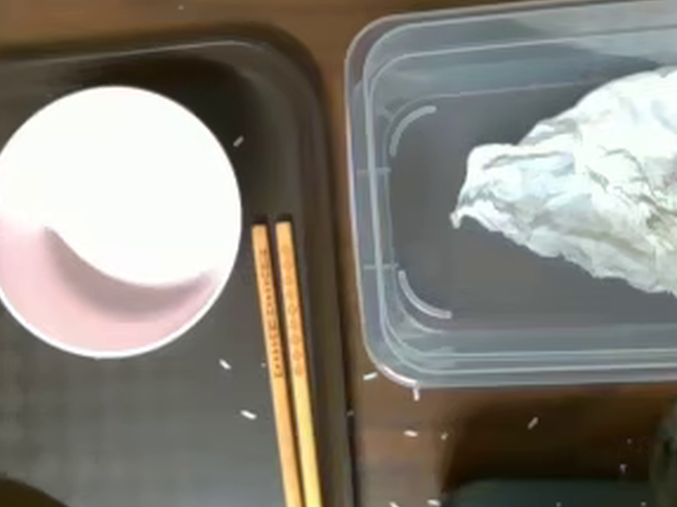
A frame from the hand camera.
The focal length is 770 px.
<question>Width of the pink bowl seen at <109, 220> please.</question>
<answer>Around 12.3 centimeters across.</answer>
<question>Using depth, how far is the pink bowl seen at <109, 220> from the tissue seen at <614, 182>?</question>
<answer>About 23.5 centimeters, straight-line.</answer>
